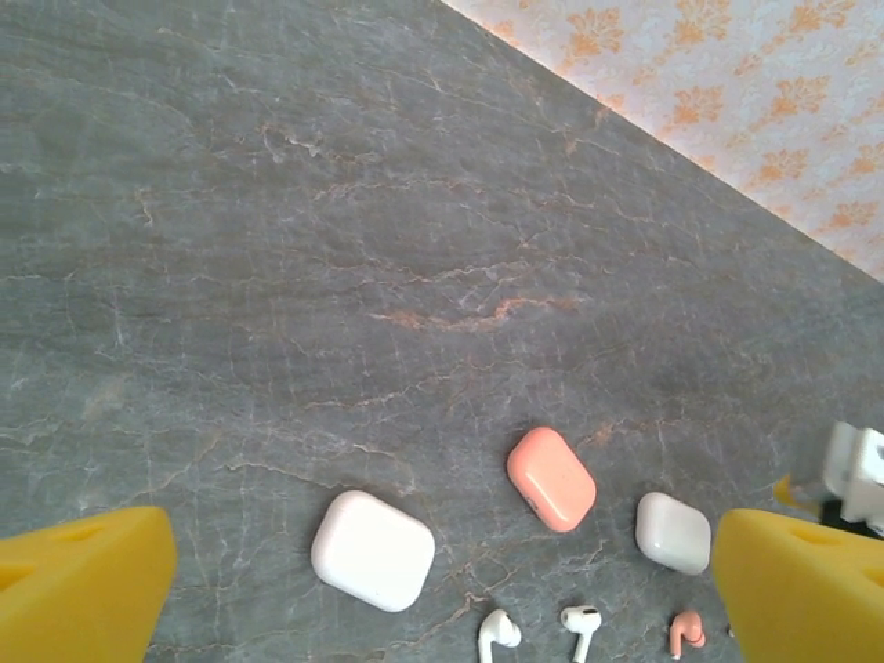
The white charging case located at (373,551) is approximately 6 cm in width.
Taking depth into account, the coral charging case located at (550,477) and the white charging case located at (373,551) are 12 cm apart.
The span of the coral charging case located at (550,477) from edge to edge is 6 cm.
